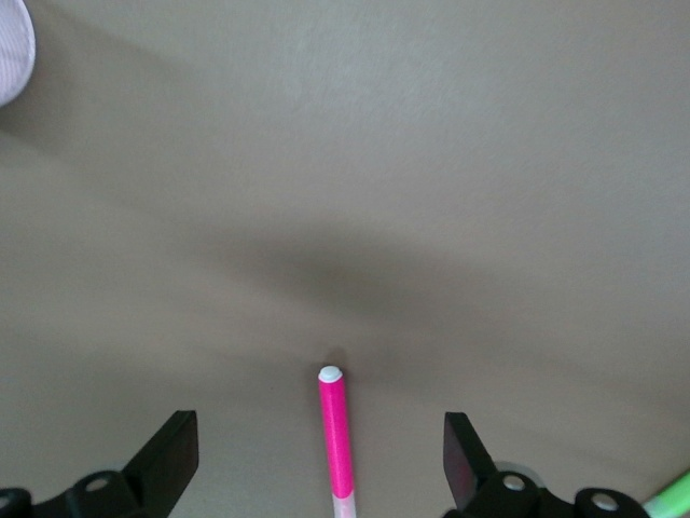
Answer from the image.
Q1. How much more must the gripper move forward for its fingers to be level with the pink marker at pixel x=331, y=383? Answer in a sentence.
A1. Along the tool axis, the pink marker at pixel x=331, y=383 sits beyond the tool tip by 104 millimetres.

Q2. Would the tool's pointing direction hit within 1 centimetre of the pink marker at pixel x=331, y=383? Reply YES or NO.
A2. NO

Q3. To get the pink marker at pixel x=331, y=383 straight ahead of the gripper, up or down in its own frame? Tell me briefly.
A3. Go down.

